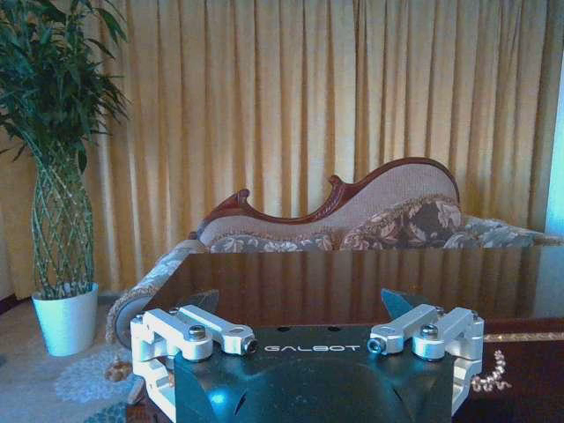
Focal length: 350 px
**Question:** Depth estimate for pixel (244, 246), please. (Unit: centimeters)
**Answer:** The depth is 185.9 centimeters.

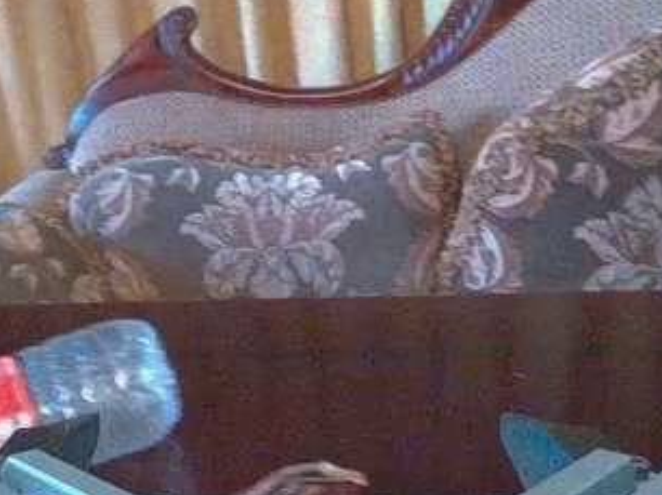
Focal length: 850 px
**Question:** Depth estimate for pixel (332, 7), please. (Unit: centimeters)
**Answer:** The depth is 212.6 centimeters.

